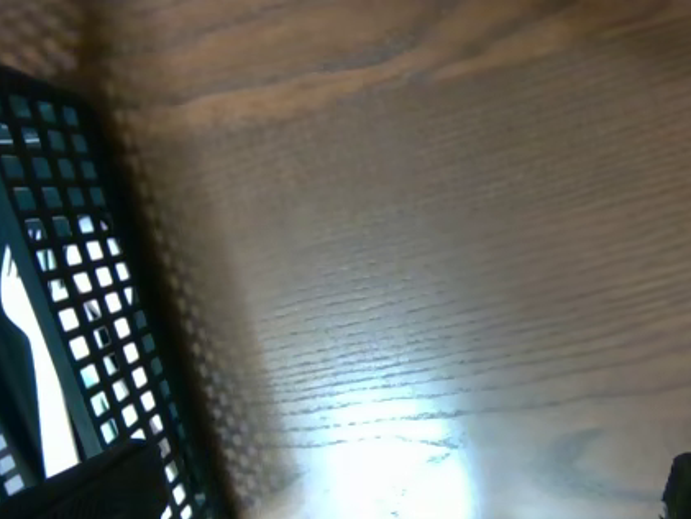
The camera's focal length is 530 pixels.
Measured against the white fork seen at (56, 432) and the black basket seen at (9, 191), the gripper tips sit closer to the black basket.
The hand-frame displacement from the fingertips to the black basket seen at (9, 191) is 5.7 inches left, 1.0 inches up and 4.5 inches forward.
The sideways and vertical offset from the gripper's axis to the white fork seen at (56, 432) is 7.8 inches left and 4.8 inches down.
